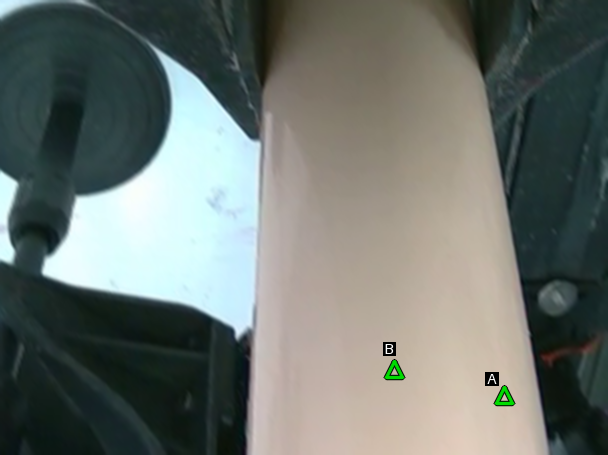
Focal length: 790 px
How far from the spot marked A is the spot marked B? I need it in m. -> The direct distance between the spot marked B and the spot marked A works out to 0.012 metres.
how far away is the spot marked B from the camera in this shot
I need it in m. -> Measured from the camera, the spot marked B is 0.077 metres away.
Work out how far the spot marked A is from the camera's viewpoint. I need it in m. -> The spot marked A sits 0.078 metres from the camera.
